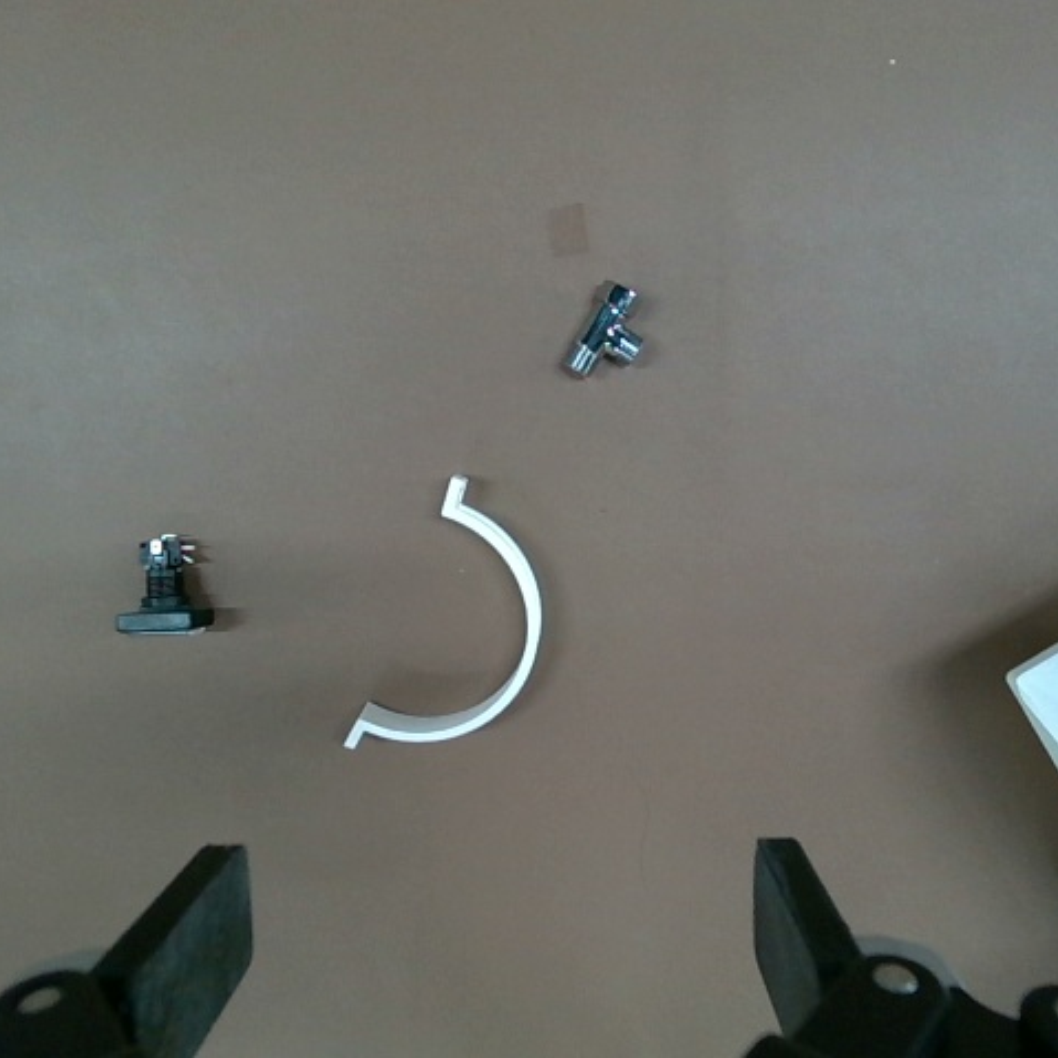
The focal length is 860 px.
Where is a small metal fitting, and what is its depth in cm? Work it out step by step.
Position in the image: (606, 339)
Opposite edges: (589, 325), (638, 350)
Apparent size = sqrt((638 - 589)^2 + (350 - 325)^2) = 55 px
Actual size: about 3.4 cm
Distance from the camera = focal length * actual size / apparent size = 860 * 3.4 / 55 = 53.2 cm
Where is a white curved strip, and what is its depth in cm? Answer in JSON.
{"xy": [389, 725], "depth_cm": 56.3}
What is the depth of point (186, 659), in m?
0.578
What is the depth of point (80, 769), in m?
0.594
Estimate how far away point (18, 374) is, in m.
0.551
